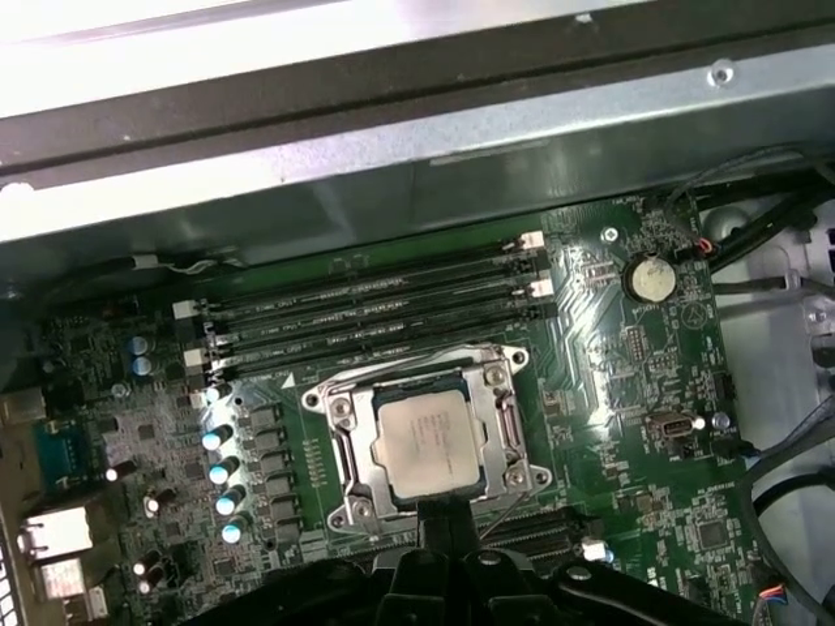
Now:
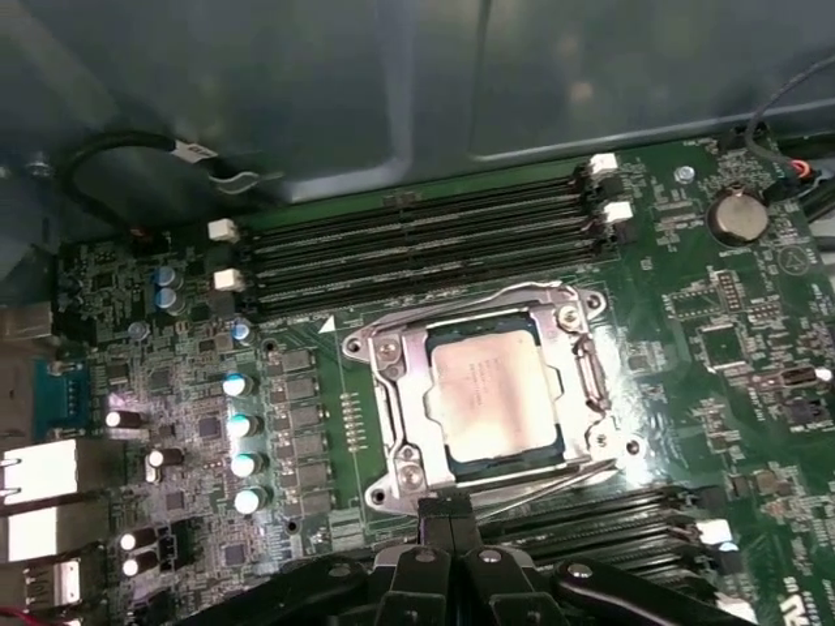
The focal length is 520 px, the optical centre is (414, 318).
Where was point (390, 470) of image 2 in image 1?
[346, 502]
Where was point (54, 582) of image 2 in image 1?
[85, 602]
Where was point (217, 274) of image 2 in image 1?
[185, 353]
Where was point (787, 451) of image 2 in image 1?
[664, 476]
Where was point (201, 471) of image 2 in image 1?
[191, 505]
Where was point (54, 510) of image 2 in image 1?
[77, 559]
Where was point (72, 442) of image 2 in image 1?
[82, 509]
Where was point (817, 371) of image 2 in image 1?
[693, 422]
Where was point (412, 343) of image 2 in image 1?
[361, 401]
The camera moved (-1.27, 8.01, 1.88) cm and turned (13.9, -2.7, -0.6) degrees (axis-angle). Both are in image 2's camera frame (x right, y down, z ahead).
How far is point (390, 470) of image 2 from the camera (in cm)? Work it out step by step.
In image 1: (346, 502)
Lens distortion: small
Corrected for the turn = (346, 502) rotated by (-13.9, 2.7, 0.6) degrees = (361, 658)
Shift in y = 658 − 470 = 188 px
Pixels from centre = 658 − 318 = 340 px
Depth = (focal length × move down − pixels from centre × move ahead) / shift = (520 × 8.01 − 340 × 1.88) / 188 = (4165.2 − 639.2) / 188 = 3526 / 188 = 18.8 cm
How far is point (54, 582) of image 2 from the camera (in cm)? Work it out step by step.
In image 1: (85, 602)
Lens distortion: small
Corrected for the turn = (85, 602) rotated by (-13.9, 2.7, 0.6) degrees = (58, 777)
Shift in y = 777 − 582 = 195 px
Pixels from centre = 777 − 318 = 459 px
Depth = (focal length × move down − pixels from centre × move ahead) / shift = (520 × 8.01 − 459 × 1.88) / 195 = (4165.2 − 862.92) / 195 = 3302.28 / 195 = 16.9 cm
